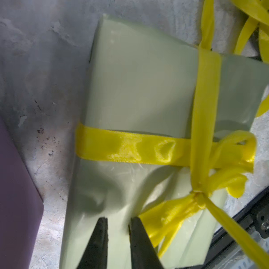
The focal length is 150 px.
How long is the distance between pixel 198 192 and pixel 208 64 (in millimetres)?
85

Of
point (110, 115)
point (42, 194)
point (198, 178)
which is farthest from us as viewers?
point (42, 194)

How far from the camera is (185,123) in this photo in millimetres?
117

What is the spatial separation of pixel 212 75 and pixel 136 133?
69 millimetres

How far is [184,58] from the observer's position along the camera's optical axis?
0.109 meters

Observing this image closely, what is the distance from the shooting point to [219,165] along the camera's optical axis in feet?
0.416

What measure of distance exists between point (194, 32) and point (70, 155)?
17.9 centimetres

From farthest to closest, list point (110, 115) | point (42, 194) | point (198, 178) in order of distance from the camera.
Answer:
point (42, 194), point (198, 178), point (110, 115)

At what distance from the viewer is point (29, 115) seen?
0.417 ft

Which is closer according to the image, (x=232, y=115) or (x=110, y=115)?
(x=110, y=115)

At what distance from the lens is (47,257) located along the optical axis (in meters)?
0.160

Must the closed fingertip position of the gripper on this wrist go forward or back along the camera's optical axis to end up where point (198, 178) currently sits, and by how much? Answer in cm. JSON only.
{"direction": "forward", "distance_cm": 1.8}

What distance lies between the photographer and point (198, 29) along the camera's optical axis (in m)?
0.171

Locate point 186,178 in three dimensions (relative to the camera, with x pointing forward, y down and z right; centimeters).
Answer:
(11.6, 3.0, 3.7)

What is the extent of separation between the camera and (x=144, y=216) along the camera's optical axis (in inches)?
4.24

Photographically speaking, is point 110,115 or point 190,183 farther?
point 190,183

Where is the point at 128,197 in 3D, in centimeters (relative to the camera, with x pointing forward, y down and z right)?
(10.3, 4.0, -0.5)

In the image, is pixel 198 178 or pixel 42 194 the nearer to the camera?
pixel 198 178

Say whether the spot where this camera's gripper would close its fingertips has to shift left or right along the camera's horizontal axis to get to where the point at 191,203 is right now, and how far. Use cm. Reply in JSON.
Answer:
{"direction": "right", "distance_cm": 5.0}

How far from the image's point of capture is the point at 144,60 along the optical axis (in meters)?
0.099

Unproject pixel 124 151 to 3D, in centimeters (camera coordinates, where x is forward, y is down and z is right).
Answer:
(10.1, 1.1, -0.7)

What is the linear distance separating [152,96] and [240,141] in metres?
0.083

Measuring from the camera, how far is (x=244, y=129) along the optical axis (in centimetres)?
13.6

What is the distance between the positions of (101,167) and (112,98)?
0.133 ft

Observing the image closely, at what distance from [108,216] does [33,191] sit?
0.288ft

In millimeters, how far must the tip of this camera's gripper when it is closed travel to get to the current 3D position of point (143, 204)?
22

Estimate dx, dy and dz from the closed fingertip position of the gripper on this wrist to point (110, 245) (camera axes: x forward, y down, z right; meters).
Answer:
(0.014, 0.024, -0.007)
